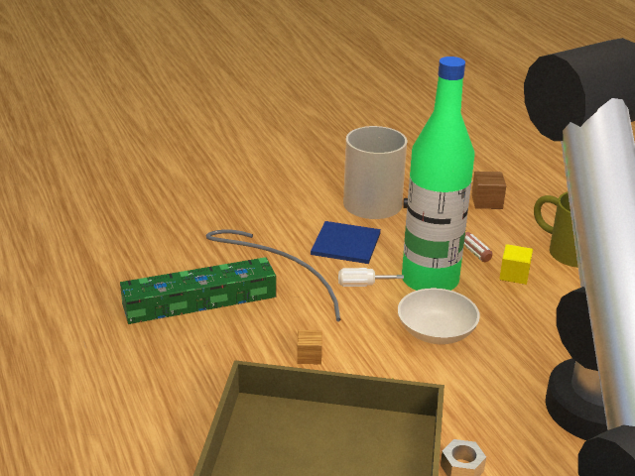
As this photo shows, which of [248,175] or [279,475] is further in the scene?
[248,175]

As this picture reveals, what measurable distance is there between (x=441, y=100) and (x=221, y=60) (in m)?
0.844

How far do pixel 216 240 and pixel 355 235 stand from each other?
0.629ft

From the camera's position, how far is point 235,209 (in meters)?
1.404

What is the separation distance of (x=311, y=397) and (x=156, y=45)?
43.10 inches

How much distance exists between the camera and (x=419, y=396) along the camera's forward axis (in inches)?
40.54

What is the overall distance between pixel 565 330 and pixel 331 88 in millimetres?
892

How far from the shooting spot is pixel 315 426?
3.359 feet

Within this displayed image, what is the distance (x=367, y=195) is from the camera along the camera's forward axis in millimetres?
1370

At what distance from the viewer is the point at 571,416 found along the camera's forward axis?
1.011 meters

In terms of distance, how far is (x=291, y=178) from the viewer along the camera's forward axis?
1.485 meters

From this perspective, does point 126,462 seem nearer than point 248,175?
Yes

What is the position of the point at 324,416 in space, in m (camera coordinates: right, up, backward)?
(0.008, -0.192, -1.037)

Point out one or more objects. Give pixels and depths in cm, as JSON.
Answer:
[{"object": "tile", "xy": [345, 242], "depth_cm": 132.3}, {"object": "screwdriver", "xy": [477, 247], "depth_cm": 130.0}]

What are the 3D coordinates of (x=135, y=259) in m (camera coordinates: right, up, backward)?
(-0.243, -0.028, -1.290)

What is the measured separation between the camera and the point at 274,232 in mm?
1353

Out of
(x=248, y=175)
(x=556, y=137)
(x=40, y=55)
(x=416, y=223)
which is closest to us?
(x=556, y=137)

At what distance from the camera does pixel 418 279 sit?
4.042 ft
